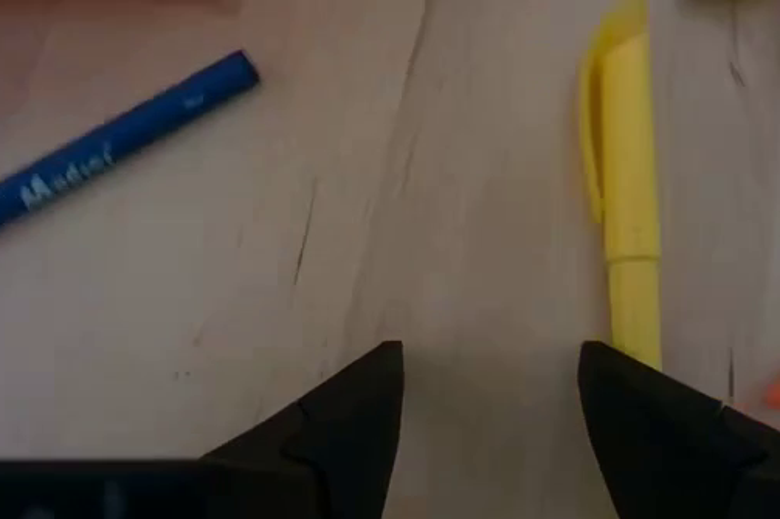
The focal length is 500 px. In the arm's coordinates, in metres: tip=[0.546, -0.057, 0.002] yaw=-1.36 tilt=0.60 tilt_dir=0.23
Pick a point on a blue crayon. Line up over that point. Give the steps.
Blue crayon: at (59, 172)
Going straight down, the gripper lands at: (500, 371)
Error right in the image ≈ -0.102 m
Error up in the image ≈ 0.045 m
Image right, in the arm's axes = (cos(yaw), sin(yaw)) = (cos(-1.36), sin(-1.36)) = (0.209, -0.978)
Image up, in the arm's axes = (-sin(yaw), cos(yaw)) = (0.978, 0.209)
Move = error right * image right + error up * image up = -0.102 * (0.209, -0.978) + 0.045 * (0.978, 0.209) = (0.023, 0.109) m
New position = tip + move = (0.546, -0.057) + (0.023, 0.109) = (0.569, 0.052) m
Length of the move = sqrt(0.023^2 + 0.109^2) = 0.111 m
Lined up before the move (within 0.02 m)? 0.111 >= 0.02, so no
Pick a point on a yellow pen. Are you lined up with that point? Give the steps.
Yellow pen: at (614, 76)
Going straight down, the gripper lands at: (500, 371)
Error right in the image ≈ 0.026 m
Error up in the image ≈ 0.066 m
Image right, in the arm's axes = (cos(yaw), sin(yaw)) = (cos(-1.36), sin(-1.36)) = (0.209, -0.978)
Image up, in the arm's axes = (-sin(yaw), cos(yaw)) = (0.978, 0.209)
Move = error right * image right + error up * image up = 0.026 * (0.209, -0.978) + 0.066 * (0.978, 0.209) = (0.070, -0.012) m
New position = tip + move = (0.546, -0.057) + (0.070, -0.012) = (0.616, -0.069) m
Length of the move = sqrt(0.070^2 + (-0.012)^2) = 0.071 m
Lined up (within 0.02 m)? 0.071 >= 0.02, so no
